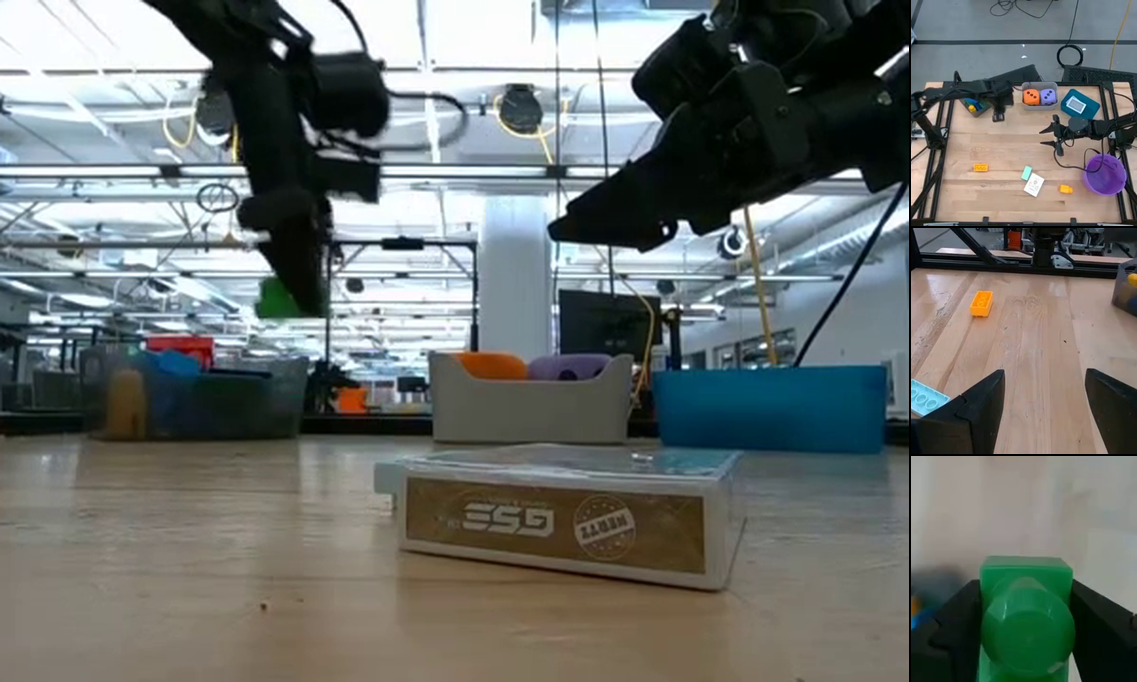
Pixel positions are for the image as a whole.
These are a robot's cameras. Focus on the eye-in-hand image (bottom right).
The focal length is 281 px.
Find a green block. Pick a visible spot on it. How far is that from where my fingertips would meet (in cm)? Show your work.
Where the fingertips would meet: pixel (1019, 589), depth: about 11.0 cm
Green block: pixel (1027, 614), depth: about 7.7 cm
Ahead = object depth - fingertip depth = 7.7 - 11.0 = -3.3 cm
Right of the fingertips: about -0.1 cm
Down from the fingertips: about 0.2 cm
Distance = sqrt(ahead^2 + right^2 + down^2) = sqrt((-3.3)^2 + (-0.1)^2 + 0.2^2) = 3.3 cm
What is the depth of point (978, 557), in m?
0.242
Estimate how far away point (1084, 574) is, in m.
0.221
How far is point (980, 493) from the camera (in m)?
0.237
